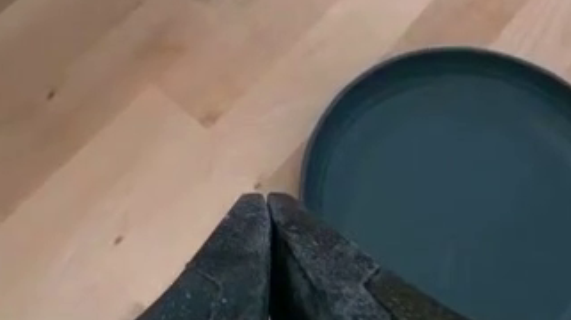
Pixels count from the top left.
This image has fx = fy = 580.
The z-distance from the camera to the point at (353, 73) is 14.6 in.
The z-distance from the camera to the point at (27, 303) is 11.8 in.
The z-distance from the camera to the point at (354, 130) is 13.5 in.
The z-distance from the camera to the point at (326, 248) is 3.3 in.
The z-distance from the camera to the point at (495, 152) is 13.9 in.
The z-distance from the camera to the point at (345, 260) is 3.1 in.
